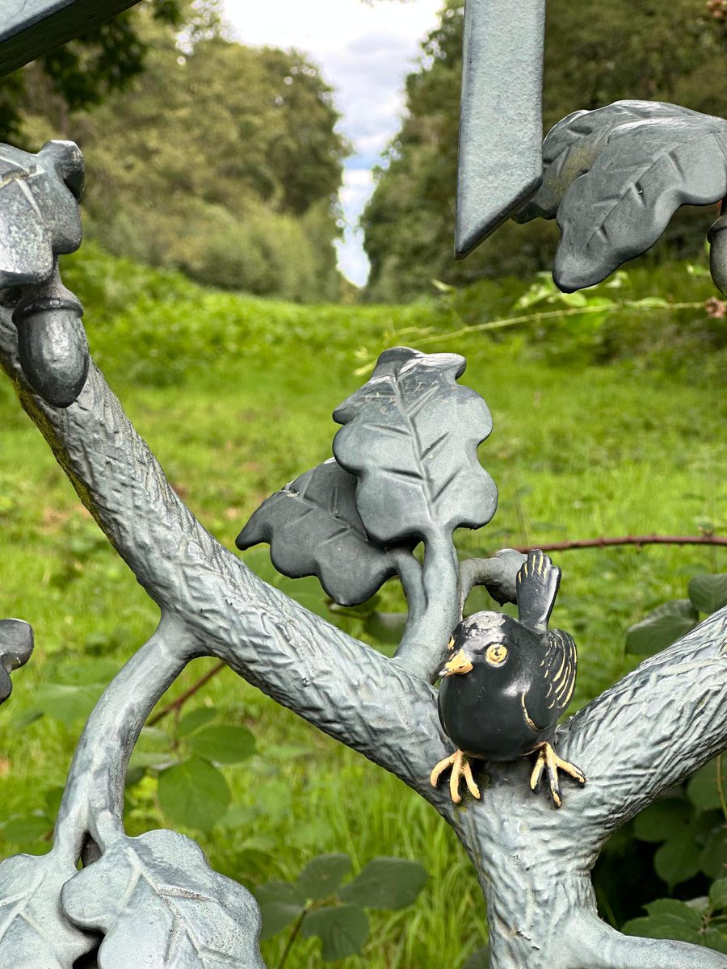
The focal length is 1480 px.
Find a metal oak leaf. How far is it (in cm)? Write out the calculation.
Pixel: (417, 447)
Edges: (401, 347), (428, 539)
Size in the image = sqrt((428 - 401)^2 + (539 - 347)^2) = 194 px
Physical size ≈ 7.2 cm
Depth = focal length * physical size / size in the image = 1480 * 7.2 / 194 = 54.9 cm
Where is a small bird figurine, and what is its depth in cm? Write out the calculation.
Pixel: (509, 684)
Edges: (478, 796), (538, 551)
Size in the image = sqrt((538 - 478)^2 + (796 - 551)^2) = 252 px
Physical size ≈ 7.8 cm
Depth = focal length * physical size / size in the image = 1480 * 7.8 / 252 = 45.8 cm
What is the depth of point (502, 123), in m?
0.49
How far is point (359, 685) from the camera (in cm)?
49.2
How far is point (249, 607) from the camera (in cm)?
50.1
